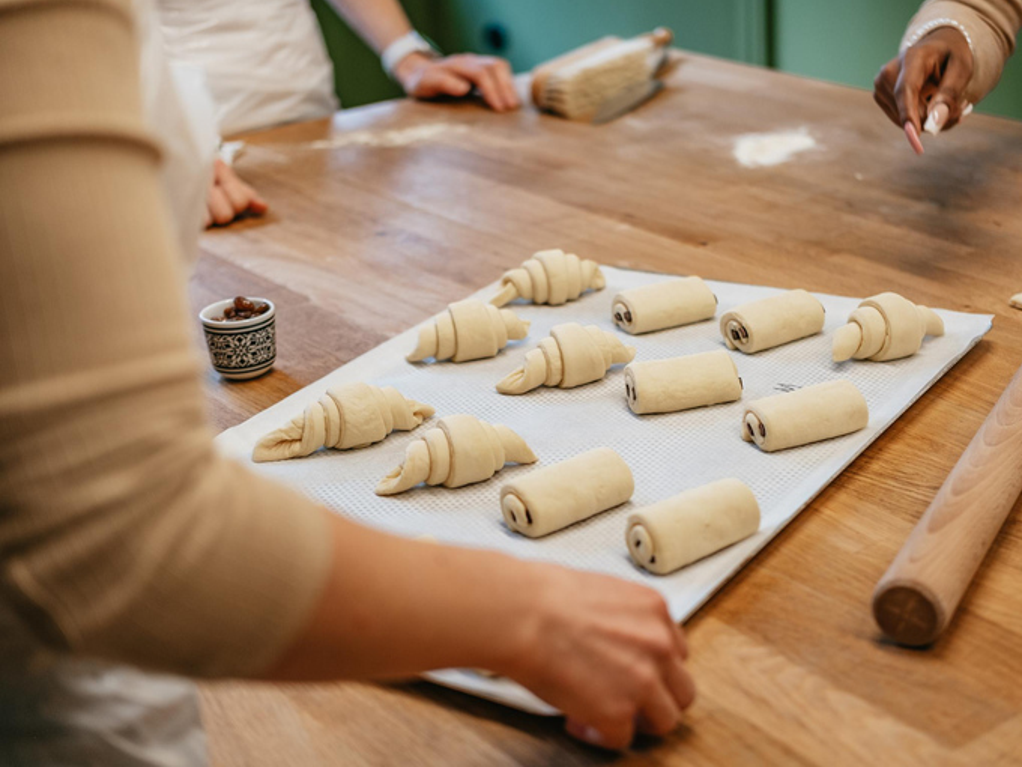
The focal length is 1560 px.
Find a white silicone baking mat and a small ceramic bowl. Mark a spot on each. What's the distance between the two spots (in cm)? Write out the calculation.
White silicone baking mat: pixel (607, 424), depth ≈ 112.6 cm
Small ceramic bowl: pixel (241, 340), depth ≈ 118.6 cm
Gap in the image plane ≈ 28.4 cm
Depth gap = 118.6 − 112.6 = 6.0 cm
Distance = √(gap in the image plane² + depth gap²) = √(28.4² + 6.0²) = 29.0 cm
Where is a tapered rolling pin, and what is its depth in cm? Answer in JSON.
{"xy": [979, 492], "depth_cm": 94.9}
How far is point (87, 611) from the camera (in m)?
0.671
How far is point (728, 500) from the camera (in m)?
0.968
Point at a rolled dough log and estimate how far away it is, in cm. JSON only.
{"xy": [343, 421], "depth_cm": 108.7}
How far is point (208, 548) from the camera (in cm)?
68.2
